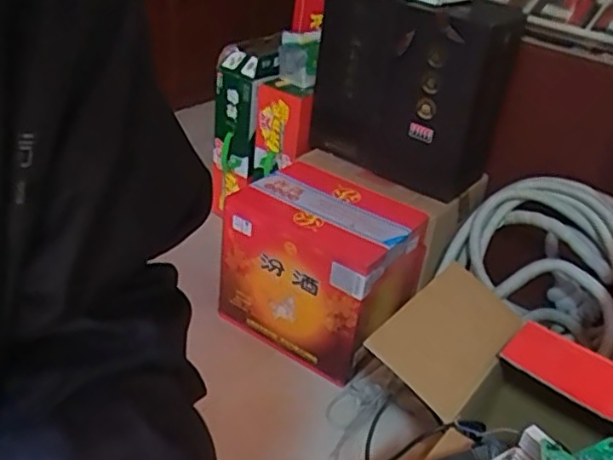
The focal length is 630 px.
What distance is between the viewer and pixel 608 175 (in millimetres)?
1144

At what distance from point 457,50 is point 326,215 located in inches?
14.62

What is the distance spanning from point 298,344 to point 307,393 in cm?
10.1

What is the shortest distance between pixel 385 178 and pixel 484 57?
1.034ft

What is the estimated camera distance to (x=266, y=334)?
1.249m

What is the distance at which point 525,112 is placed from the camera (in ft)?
4.182

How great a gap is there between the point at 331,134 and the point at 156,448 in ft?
3.657

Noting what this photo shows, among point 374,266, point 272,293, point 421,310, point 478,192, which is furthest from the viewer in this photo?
point 478,192

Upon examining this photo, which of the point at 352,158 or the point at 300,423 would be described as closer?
the point at 300,423

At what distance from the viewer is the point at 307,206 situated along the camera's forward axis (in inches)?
47.08

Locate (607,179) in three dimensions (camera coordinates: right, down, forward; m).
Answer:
(0.548, -0.092, 1.155)

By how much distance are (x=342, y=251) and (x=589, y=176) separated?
0.502m

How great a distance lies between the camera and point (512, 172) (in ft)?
4.460

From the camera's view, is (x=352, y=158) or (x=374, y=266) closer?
(x=374, y=266)

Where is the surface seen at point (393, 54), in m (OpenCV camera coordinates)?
(0.162, -0.327, 1.180)

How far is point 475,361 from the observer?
2.876 ft

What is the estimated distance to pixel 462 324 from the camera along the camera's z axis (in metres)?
0.928

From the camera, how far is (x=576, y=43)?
1.148m

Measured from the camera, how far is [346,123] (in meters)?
1.310

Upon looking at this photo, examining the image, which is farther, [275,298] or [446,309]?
[275,298]

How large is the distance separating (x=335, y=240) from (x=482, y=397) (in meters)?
0.363

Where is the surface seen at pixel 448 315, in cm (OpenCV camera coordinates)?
(20.8, 12.5, 93.0)

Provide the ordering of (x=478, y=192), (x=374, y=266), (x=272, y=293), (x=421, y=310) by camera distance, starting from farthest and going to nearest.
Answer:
1. (x=478, y=192)
2. (x=272, y=293)
3. (x=374, y=266)
4. (x=421, y=310)
